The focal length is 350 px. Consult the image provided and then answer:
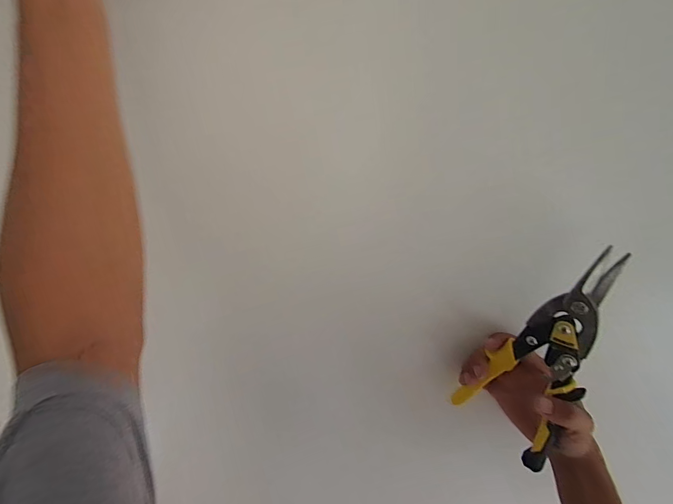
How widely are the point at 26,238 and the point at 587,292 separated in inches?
16.62

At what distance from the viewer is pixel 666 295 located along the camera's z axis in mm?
470

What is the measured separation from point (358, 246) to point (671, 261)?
1.306ft

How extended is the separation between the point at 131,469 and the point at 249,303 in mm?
352

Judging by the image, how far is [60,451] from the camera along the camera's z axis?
0.19 metres

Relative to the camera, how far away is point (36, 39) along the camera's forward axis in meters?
0.23

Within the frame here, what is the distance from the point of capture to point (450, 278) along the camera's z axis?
0.56 m

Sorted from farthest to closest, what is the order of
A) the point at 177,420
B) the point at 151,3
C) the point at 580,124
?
the point at 177,420 → the point at 580,124 → the point at 151,3

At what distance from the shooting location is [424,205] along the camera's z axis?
1.719 ft

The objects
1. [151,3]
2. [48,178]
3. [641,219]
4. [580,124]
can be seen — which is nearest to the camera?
[48,178]

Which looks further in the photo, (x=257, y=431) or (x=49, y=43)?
(x=257, y=431)

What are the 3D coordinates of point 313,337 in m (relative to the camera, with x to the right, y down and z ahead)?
(-0.038, 0.139, 0.579)

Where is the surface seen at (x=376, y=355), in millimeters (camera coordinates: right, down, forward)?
(64, 168, 571)

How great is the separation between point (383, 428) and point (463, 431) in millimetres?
119

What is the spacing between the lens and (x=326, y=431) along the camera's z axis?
0.56m

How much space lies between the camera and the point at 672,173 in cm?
38.0

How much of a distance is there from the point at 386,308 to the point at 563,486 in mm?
301

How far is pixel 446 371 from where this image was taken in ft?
1.75

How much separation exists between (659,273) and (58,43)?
2.187 feet

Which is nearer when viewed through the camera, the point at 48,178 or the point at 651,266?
the point at 48,178

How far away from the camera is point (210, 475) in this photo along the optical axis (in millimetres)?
503

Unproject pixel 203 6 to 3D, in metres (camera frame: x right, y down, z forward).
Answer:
(-0.134, -0.246, 0.354)
